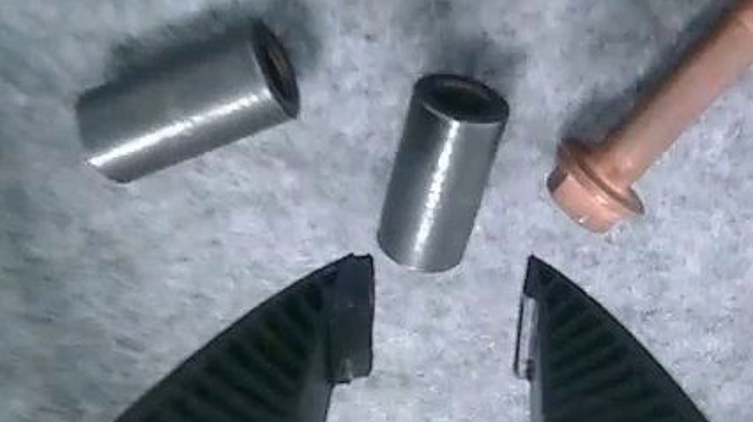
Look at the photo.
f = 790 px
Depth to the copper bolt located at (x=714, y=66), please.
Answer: 14.1 centimetres
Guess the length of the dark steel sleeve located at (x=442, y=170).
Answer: 3.7 centimetres
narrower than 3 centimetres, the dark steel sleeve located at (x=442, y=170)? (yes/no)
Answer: yes
